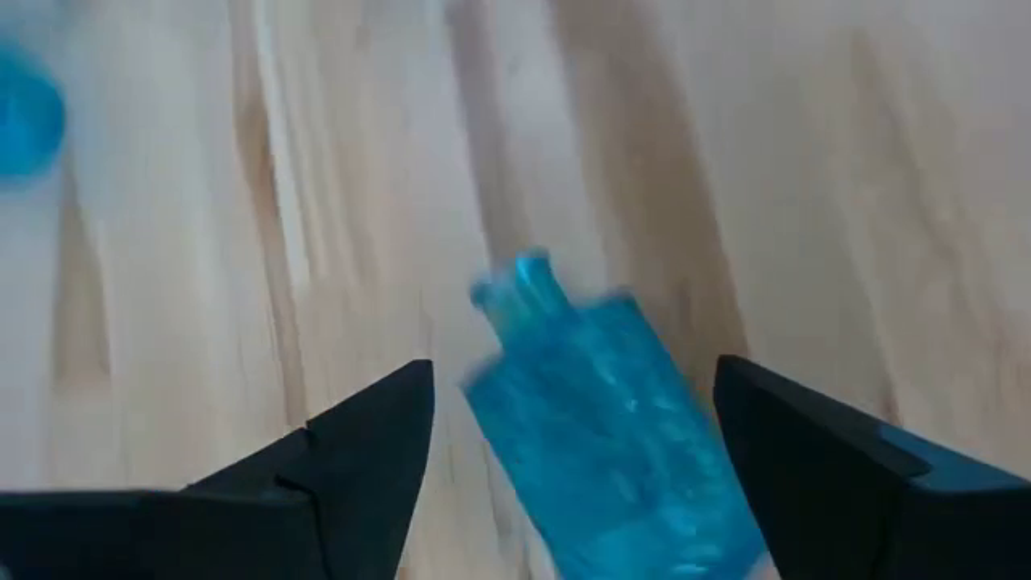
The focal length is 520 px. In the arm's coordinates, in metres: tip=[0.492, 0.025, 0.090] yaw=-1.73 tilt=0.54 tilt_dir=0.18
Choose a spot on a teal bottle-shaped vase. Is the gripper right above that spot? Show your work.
Teal bottle-shaped vase: pixel (604, 419)
Going straight down, the gripper lands at: (594, 375)
Gap right in the picture ≈ 0.003 m
Gap up in the picture ≈ -0.014 m
Picture right, in the arm's axes = (cos(yaw), sin(yaw)) = (cos(-1.73), sin(-1.73)) = (-0.159, -0.987)
Picture up, in the arm's axes = (-sin(yaw), cos(yaw)) = (0.987, -0.159)
Move = gap right × picture right + gap up × picture up = 0.003 × (-0.159, -0.987) + (-0.014) × (0.987, -0.159) = (-0.014, -0.001) m
Goal = tip + move = (0.492, 0.025) + (-0.014, -0.001) = (0.478, 0.024) m
Distance to move = √((-0.014)² + (-0.001)²) = 0.014 m
Lined up (within 0.02 m)? 0.014 < 0.02, so yes
